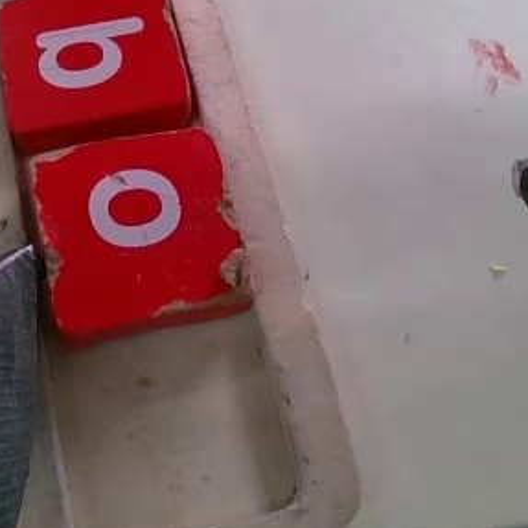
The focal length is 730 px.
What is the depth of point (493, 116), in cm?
14.4
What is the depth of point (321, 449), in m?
0.104
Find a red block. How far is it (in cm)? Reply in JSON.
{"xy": [144, 254], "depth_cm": 10.7}
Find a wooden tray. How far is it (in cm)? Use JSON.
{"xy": [190, 447], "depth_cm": 10.6}
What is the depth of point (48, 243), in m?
0.107
